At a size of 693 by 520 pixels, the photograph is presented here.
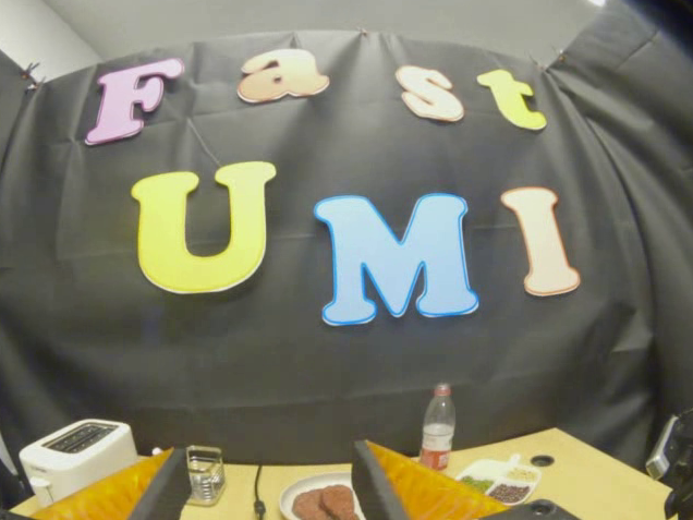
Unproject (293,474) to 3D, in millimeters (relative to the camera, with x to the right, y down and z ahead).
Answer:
(-87, 522, 612)

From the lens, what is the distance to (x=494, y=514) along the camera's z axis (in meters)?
0.069

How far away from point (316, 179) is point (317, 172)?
2.1cm

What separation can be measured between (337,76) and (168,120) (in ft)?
1.631

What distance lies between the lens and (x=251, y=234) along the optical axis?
75.5cm

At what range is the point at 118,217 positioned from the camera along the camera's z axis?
27.92 inches

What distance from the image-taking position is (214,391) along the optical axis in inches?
26.79

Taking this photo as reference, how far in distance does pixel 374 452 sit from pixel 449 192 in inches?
33.08

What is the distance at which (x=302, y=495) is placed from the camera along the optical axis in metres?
0.506

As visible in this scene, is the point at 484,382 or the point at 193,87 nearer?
the point at 484,382

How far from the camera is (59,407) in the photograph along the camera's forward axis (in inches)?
22.65

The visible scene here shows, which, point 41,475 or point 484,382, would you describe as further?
point 484,382

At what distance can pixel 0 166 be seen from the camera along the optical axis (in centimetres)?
65.3

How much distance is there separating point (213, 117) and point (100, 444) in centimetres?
90.2

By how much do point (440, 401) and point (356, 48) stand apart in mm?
1139

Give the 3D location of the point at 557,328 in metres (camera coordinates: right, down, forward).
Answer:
(0.589, 0.181, 0.807)

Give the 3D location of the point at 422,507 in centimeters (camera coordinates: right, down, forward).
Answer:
(3.0, 8.4, 8.1)

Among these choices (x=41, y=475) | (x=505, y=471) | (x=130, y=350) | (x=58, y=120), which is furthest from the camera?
(x=58, y=120)

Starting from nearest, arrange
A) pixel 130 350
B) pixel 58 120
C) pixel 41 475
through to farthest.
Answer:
pixel 41 475, pixel 130 350, pixel 58 120

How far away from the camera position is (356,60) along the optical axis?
3.041 feet

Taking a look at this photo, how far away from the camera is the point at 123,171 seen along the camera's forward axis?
0.740 m

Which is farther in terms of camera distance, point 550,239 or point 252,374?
point 550,239

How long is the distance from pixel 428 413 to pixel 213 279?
0.559 m
